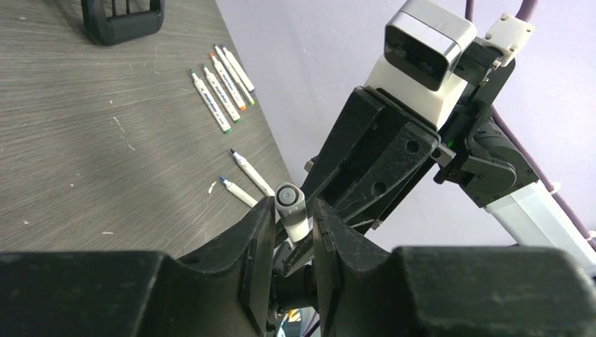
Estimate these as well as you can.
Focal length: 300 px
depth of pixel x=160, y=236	32.0cm
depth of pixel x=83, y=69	29.5cm
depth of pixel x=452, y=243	71.3cm
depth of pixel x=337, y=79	64.0cm
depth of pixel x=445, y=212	69.2cm
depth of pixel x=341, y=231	10.0cm
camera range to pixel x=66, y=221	24.1cm
